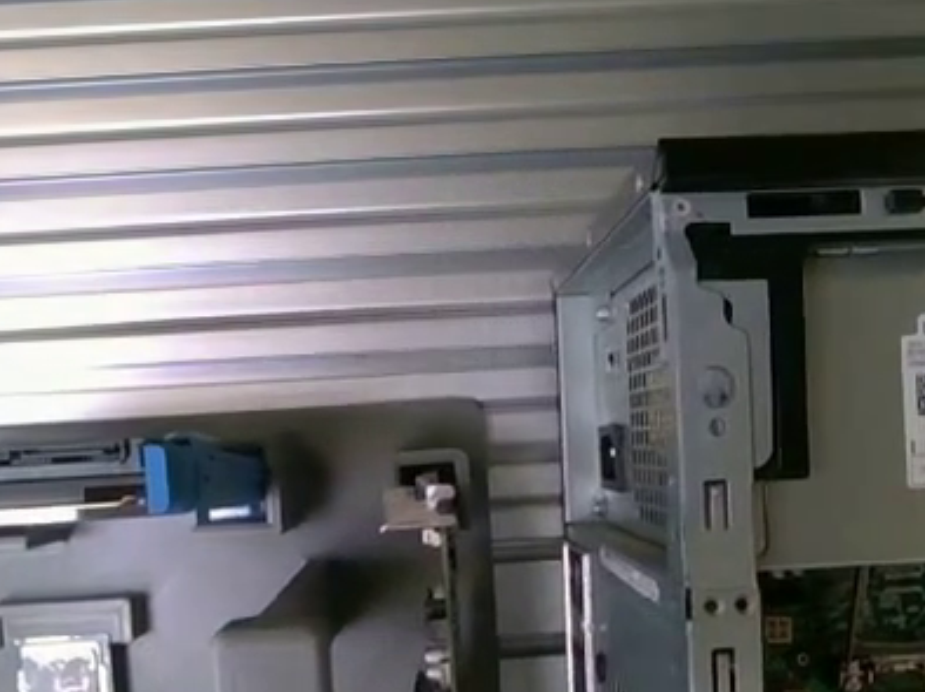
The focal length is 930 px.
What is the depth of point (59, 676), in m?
0.36
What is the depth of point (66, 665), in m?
0.36
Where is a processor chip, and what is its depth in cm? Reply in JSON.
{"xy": [64, 676], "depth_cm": 35.9}
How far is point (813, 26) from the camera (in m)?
0.38
